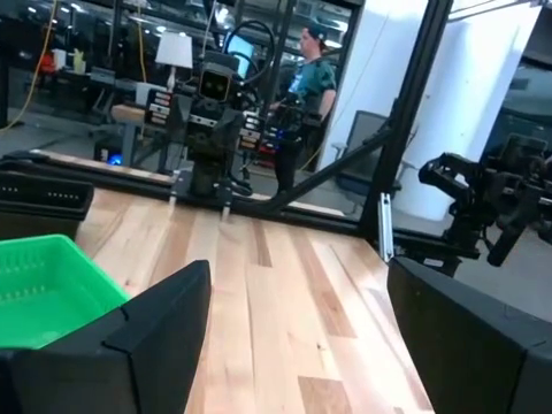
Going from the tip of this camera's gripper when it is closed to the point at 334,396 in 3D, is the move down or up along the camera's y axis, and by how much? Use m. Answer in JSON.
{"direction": "down", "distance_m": 0.156}

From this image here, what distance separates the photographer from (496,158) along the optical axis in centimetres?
79.8

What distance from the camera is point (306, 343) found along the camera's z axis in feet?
1.353

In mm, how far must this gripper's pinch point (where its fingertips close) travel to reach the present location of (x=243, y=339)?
308

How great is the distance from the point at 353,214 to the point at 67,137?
4.080 meters

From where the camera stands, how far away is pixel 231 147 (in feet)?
1.930

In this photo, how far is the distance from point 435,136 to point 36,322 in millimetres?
4205

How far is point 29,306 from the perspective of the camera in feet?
1.107

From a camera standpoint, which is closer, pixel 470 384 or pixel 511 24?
pixel 470 384

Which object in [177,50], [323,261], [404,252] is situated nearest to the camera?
[323,261]

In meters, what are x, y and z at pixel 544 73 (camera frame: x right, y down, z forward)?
(2.815, -1.407, 3.972)

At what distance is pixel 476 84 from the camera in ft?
12.198

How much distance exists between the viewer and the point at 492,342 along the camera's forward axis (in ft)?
0.209

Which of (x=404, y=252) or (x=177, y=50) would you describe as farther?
(x=177, y=50)

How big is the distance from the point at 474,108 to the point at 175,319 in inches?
168.13

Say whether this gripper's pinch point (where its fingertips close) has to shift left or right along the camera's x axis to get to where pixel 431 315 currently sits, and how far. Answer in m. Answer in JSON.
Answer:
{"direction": "right", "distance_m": 0.028}

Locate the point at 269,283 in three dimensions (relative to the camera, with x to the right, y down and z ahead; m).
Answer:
(-0.009, 0.107, 0.522)

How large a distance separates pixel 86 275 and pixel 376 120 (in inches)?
134.99

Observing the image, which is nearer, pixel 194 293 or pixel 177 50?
pixel 194 293

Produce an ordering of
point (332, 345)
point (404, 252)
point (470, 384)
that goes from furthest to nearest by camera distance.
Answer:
point (404, 252)
point (332, 345)
point (470, 384)

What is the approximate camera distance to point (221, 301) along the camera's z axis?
447 millimetres

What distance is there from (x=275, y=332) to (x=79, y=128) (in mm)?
4528

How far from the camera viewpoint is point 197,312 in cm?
9.0

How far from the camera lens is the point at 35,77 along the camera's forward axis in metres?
3.562

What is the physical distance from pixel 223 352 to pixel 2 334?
192mm

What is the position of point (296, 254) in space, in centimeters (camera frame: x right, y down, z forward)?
(3.4, 8.3, 64.7)

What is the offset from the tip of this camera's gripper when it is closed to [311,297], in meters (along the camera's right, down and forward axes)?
(0.041, 0.105, 0.407)
